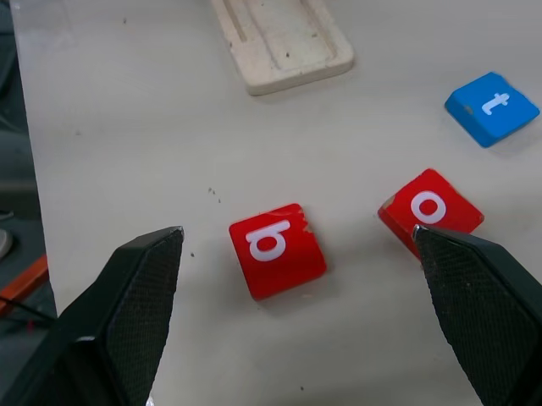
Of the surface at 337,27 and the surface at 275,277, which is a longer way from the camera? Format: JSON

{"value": "surface at 337,27"}

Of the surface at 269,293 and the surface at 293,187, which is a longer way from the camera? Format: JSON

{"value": "surface at 293,187"}

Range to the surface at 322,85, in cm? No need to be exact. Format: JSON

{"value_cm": 17}

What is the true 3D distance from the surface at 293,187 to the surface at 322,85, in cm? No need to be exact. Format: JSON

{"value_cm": 6}

